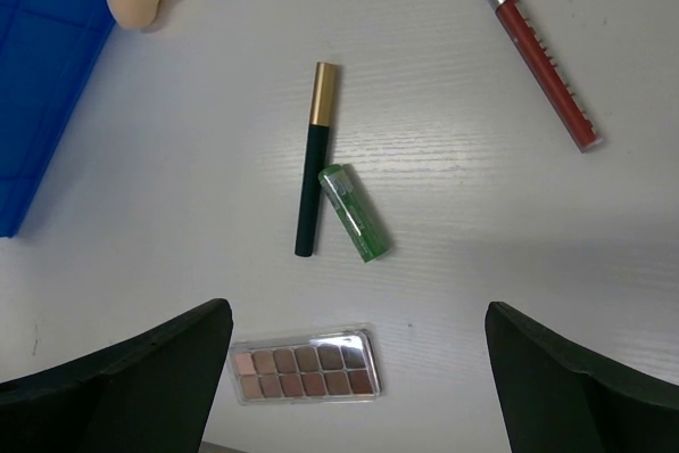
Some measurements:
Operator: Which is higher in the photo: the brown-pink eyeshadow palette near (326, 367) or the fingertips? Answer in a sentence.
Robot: In the photo, the fingertips appear higher than the brown-pink eyeshadow palette near (326, 367).
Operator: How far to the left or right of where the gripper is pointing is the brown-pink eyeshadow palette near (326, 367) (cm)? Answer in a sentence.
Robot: To line the gripper up with the brown-pink eyeshadow palette near (326, 367), it needs to move 3.0 cm left.
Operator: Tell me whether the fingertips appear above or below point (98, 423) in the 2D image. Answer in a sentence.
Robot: The fingertips appear above point (98, 423) in the 2D image.
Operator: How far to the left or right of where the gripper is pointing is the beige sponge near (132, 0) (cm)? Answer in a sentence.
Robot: To line the gripper up with the beige sponge near (132, 0), it needs to move 16.8 cm left.
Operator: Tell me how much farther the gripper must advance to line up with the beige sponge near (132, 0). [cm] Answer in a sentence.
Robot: Moving straight along its axis, the tool tip reaches the level of the beige sponge near (132, 0) after 25.8 cm.
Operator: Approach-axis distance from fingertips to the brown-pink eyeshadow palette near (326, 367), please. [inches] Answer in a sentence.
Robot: Along where the gripper points, the separation between its tips and the brown-pink eyeshadow palette near (326, 367) is 2.7 in.
